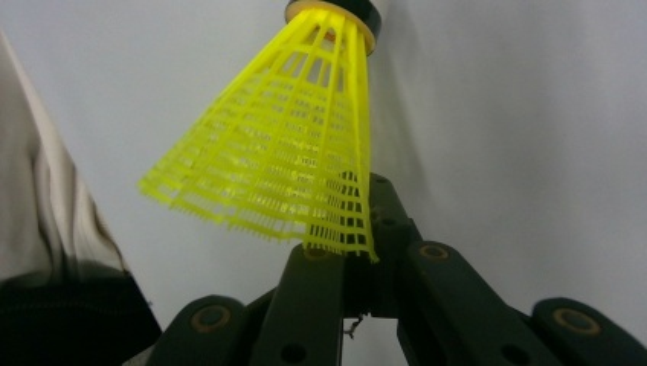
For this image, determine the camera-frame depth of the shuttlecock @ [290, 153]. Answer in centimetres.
Approximately 7.1 cm.
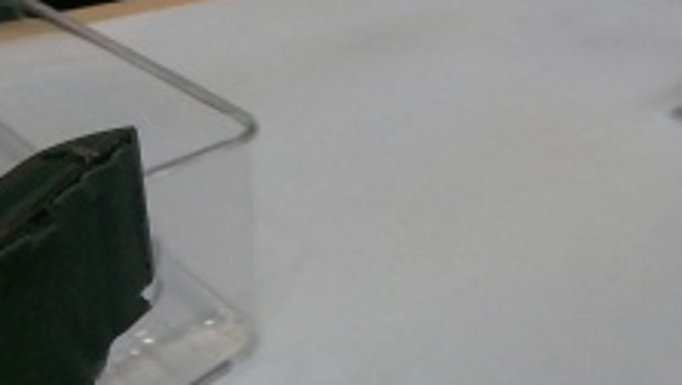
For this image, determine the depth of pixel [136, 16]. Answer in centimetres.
Approximately 47.6 cm.
